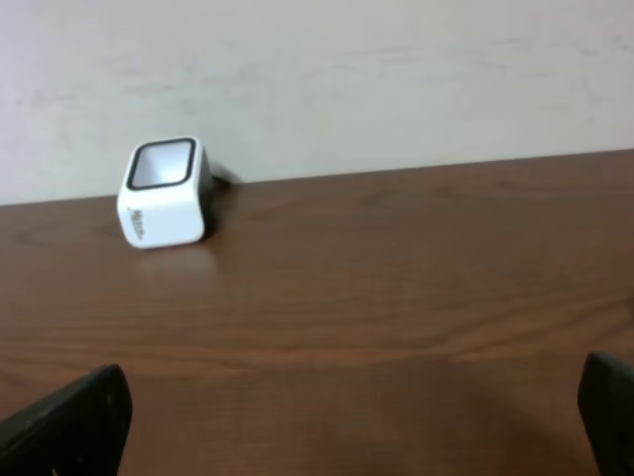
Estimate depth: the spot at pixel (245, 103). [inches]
22.2 in

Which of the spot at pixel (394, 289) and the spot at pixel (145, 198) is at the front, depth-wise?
The spot at pixel (394, 289)

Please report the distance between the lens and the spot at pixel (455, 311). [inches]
13.8 in

